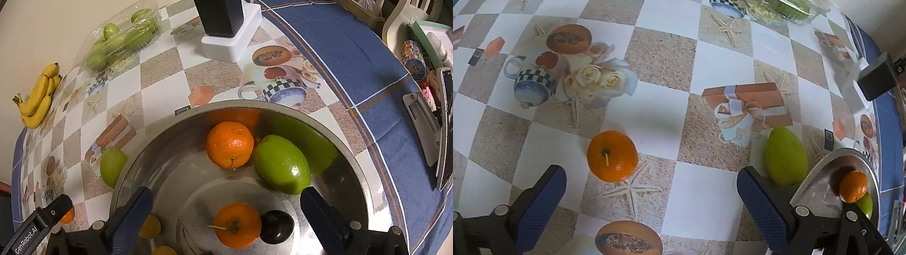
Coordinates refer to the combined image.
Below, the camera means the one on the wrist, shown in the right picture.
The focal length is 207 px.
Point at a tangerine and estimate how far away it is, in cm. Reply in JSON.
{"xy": [612, 155], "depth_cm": 13.1}
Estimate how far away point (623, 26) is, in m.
0.204
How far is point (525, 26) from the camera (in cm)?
20.2
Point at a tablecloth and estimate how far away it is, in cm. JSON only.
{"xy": [663, 58], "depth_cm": 19.3}
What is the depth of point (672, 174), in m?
0.157
